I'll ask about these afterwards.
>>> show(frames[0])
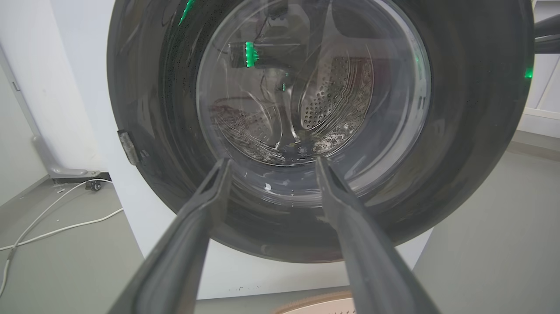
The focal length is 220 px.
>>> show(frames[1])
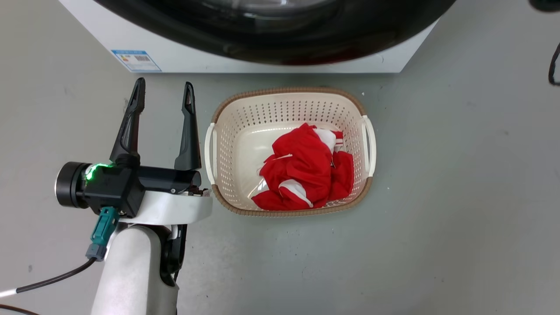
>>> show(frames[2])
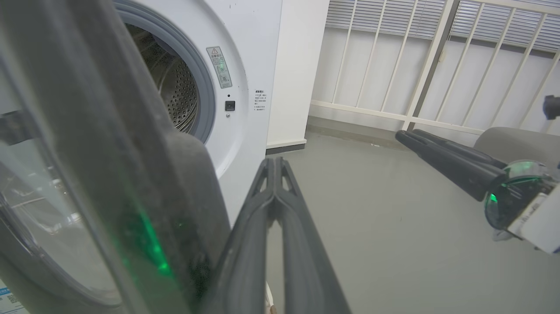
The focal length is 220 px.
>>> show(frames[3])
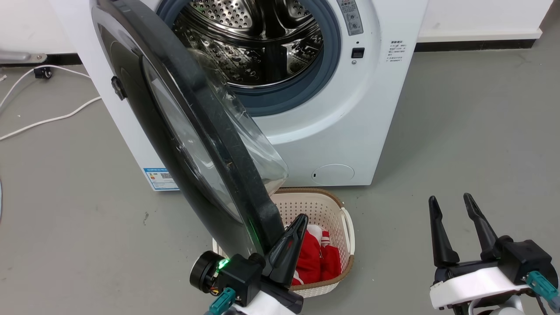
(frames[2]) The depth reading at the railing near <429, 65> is 60 inches.
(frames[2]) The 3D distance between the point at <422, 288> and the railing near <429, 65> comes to 59 inches.
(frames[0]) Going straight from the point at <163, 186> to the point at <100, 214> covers 30 inches.
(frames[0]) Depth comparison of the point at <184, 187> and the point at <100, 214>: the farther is the point at <100, 214>.
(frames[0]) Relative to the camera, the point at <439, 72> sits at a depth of 11 inches.
